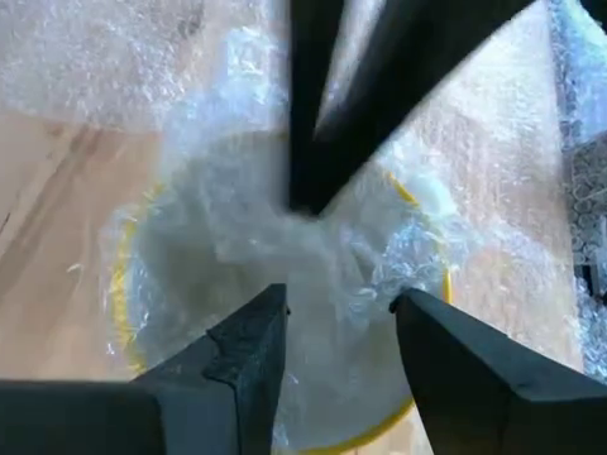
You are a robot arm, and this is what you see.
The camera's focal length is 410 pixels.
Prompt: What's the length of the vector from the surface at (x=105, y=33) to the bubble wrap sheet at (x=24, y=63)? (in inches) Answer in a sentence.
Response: The direct distance between the surface at (x=105, y=33) and the bubble wrap sheet at (x=24, y=63) works out to 2.0 in.

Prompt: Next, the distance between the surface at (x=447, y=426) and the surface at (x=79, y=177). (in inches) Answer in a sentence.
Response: The vector from the surface at (x=447, y=426) to the surface at (x=79, y=177) has a length of 8.1 in.

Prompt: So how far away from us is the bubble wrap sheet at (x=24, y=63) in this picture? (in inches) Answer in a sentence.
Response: In this image, the depth of the bubble wrap sheet at (x=24, y=63) is roughly 8.9 in.

